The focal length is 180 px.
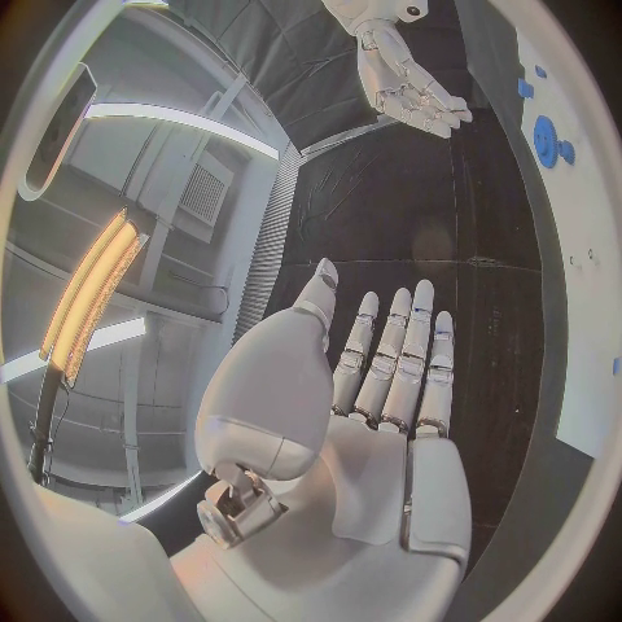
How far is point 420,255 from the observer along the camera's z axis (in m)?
0.643

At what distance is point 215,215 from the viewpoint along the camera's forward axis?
186.7 cm

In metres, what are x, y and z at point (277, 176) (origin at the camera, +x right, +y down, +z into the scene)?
(-0.383, -1.158, 1.630)

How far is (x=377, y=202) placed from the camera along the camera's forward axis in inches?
32.08

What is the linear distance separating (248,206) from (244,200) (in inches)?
6.25

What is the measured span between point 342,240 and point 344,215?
133 mm

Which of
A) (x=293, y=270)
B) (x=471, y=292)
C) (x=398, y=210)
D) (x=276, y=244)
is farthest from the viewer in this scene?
(x=276, y=244)

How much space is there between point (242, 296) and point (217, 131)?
4.058 ft

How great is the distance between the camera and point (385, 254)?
750 mm

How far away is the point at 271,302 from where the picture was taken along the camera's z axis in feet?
3.914

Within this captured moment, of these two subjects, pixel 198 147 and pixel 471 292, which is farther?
pixel 198 147

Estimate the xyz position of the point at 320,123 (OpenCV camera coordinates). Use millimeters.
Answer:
(50, -1139, 1028)

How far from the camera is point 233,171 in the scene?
1.937 m

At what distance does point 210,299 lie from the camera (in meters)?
1.882

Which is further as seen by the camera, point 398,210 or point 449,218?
point 398,210

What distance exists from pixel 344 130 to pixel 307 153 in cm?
41.8

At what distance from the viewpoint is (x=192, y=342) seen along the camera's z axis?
1749 millimetres

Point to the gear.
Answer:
[546,138]
